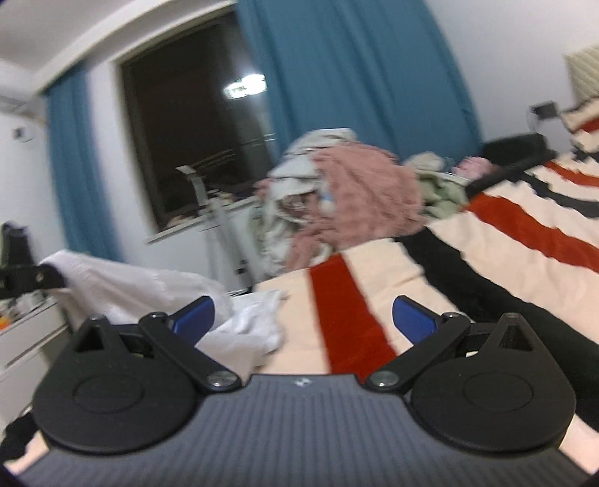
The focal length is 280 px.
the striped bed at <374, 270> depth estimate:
50.0 centimeters
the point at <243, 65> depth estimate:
165.8 centimeters
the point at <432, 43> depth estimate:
148.9 centimeters
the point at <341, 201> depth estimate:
105.6 centimeters
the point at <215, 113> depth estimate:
171.8 centimeters
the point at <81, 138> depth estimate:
148.7 centimeters
